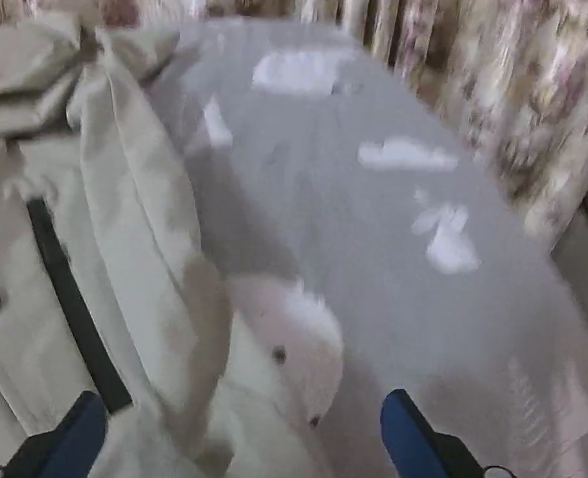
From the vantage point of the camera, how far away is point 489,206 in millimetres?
248

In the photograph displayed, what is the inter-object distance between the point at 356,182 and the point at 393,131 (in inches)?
3.34

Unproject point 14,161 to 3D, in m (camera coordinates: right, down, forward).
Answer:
(-0.189, -0.061, 0.224)

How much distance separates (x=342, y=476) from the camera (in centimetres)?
12.3

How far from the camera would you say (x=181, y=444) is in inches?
4.66

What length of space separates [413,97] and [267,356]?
0.312m

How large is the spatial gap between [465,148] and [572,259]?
2.217ft

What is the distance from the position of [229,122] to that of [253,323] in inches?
6.69

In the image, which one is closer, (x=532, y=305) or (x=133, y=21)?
(x=532, y=305)

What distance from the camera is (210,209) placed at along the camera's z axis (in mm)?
211

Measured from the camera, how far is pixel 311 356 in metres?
0.156

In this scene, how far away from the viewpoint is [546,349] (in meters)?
0.172

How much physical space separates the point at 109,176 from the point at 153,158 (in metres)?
0.024

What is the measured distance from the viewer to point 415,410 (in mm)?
96

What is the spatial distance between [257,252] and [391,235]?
2.90 inches

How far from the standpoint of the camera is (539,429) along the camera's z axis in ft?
0.462

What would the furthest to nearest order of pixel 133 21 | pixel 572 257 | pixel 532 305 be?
1. pixel 572 257
2. pixel 133 21
3. pixel 532 305

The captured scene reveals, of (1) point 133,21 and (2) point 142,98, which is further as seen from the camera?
(1) point 133,21

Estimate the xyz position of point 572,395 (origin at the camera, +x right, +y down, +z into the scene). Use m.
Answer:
(0.145, 0.071, 0.155)

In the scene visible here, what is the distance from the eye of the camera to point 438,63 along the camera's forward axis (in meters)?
0.700

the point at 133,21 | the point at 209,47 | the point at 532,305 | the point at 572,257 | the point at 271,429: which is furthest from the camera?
the point at 572,257

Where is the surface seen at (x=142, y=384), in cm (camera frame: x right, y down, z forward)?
(-5.6, 5.4, 13.5)

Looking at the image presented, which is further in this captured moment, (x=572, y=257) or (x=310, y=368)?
(x=572, y=257)
